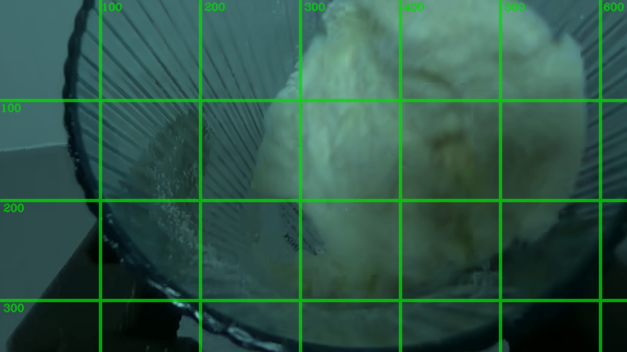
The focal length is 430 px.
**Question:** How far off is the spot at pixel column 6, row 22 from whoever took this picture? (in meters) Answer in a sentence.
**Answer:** I'd say 0.558 m.

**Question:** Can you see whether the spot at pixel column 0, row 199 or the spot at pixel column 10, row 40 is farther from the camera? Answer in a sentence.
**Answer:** I'd go with the spot at pixel column 0, row 199.

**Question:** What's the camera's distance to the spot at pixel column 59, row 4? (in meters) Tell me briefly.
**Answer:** 0.527 m.

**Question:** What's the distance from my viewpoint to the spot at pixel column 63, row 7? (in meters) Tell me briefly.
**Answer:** Maybe 0.528 m.

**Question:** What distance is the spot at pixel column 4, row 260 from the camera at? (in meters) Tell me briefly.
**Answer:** Roughly 0.590 m.

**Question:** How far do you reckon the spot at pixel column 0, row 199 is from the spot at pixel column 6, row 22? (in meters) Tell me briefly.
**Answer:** Just about 0.297 m.

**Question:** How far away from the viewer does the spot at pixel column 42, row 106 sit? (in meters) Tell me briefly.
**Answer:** Maybe 0.661 m.

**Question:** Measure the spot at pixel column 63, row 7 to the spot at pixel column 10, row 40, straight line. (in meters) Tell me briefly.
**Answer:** About 0.124 m, straight-line.

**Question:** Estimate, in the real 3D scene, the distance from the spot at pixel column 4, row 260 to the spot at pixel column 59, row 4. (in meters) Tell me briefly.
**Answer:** Around 0.362 m.

